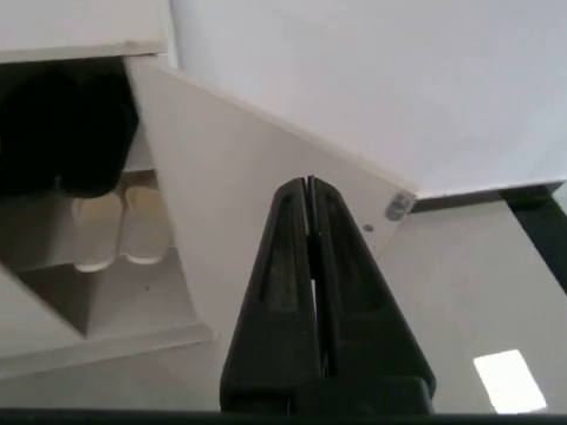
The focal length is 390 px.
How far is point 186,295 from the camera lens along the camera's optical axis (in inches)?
38.11

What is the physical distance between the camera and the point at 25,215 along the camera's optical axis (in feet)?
2.450

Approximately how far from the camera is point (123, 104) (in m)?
0.578

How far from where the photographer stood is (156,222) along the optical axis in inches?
30.25

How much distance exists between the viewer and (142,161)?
1.833ft

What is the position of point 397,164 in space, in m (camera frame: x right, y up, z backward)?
(0.252, 0.106, -0.855)

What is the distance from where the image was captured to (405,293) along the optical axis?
3.436 ft

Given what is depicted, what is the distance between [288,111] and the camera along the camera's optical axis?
0.664m

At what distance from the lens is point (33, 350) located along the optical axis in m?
0.858

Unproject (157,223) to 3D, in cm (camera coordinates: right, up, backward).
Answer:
(-25.1, -2.2, -76.6)
